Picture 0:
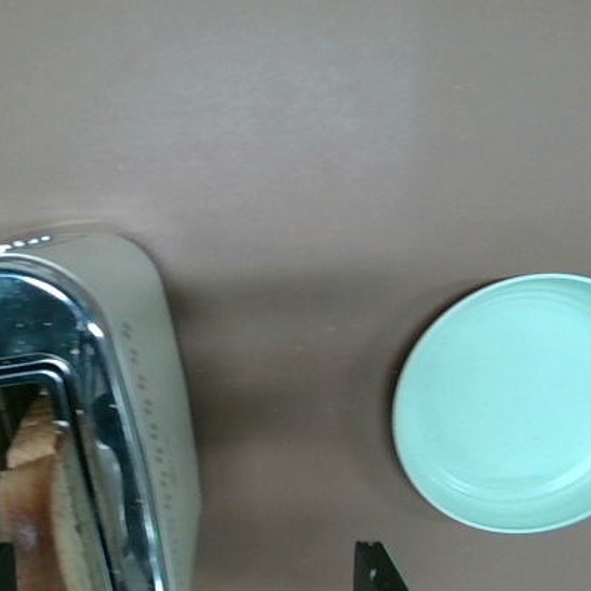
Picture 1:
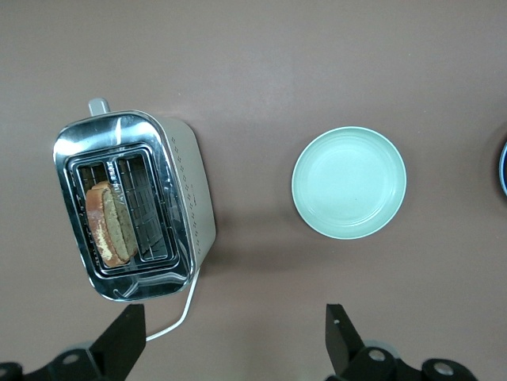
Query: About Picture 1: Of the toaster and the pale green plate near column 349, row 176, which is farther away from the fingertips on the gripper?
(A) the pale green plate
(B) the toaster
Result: A
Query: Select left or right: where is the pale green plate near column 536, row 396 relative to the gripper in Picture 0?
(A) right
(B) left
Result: A
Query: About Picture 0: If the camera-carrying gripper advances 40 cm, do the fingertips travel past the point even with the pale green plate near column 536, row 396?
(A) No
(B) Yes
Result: B
